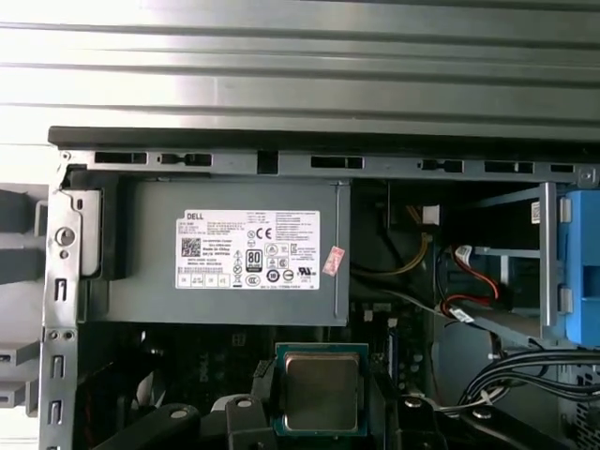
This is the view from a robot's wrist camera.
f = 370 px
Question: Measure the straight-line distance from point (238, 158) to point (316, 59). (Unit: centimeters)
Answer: 22.1 centimeters.

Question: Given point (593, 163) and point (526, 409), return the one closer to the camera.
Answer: Point (593, 163).

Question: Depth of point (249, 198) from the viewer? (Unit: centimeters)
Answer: 20.1 centimeters.

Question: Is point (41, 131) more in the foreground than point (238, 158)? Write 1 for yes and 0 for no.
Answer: 0

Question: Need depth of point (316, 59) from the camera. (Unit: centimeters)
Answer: 36.3 centimeters.

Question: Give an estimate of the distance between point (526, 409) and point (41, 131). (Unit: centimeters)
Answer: 54.9 centimeters.

